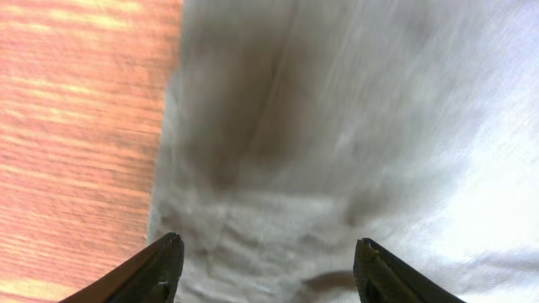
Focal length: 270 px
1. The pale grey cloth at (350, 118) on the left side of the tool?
no
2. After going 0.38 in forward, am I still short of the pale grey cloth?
yes
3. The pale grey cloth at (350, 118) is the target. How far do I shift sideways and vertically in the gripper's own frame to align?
right 1.1 in / up 1.6 in
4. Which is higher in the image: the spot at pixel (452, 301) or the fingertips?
the fingertips
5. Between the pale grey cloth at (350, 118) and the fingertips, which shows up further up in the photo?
the pale grey cloth at (350, 118)
